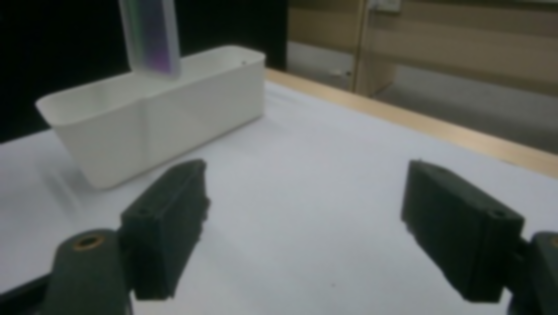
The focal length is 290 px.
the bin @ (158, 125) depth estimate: 335 mm
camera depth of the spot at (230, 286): 235 mm
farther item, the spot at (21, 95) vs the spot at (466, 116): the spot at (466, 116)
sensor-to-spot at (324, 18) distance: 1707 mm
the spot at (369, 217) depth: 291 mm
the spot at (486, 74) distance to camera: 1353 mm
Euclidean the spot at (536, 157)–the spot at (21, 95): 1096 mm
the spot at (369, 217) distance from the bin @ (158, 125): 257 mm
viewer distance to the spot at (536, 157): 388 mm
